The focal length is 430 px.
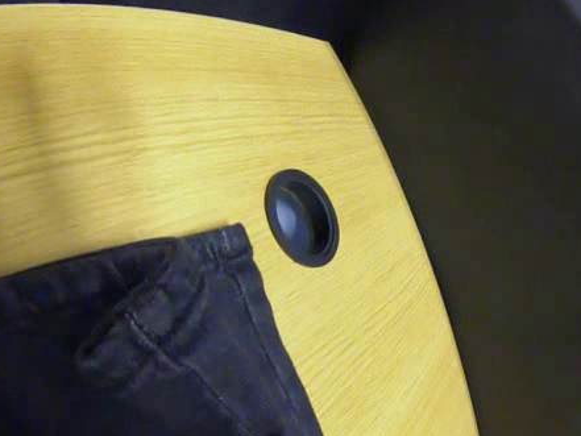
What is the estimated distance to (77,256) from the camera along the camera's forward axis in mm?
125

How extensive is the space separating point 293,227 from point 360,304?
0.230 ft

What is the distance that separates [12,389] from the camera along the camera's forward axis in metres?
0.090

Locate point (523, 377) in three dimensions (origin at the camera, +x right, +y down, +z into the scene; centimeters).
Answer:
(18.9, 13.4, 27.5)

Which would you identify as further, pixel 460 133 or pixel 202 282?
pixel 460 133

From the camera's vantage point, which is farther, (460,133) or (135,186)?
(460,133)

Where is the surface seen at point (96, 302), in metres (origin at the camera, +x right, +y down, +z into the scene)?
(-0.061, 0.028, 0.119)

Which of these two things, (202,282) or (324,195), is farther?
(324,195)

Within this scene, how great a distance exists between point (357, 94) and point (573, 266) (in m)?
0.210

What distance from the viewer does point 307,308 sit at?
20.9cm

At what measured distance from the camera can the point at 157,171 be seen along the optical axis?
17.3 cm

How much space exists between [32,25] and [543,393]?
1.390 ft

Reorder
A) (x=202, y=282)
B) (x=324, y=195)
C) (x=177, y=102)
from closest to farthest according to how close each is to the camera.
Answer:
(x=202, y=282) < (x=177, y=102) < (x=324, y=195)

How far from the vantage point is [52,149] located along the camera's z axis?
0.139m

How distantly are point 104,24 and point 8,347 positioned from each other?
0.582ft

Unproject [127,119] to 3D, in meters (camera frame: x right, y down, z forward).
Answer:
(-0.070, -0.051, 0.171)

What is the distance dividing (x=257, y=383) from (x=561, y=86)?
9.76 inches

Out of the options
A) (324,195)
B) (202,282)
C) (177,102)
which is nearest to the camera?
(202,282)

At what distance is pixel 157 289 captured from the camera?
135mm

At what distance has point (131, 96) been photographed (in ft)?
0.581

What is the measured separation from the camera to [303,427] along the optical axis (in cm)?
16.1

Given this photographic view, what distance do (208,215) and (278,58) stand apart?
0.549ft

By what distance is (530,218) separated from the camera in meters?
0.246
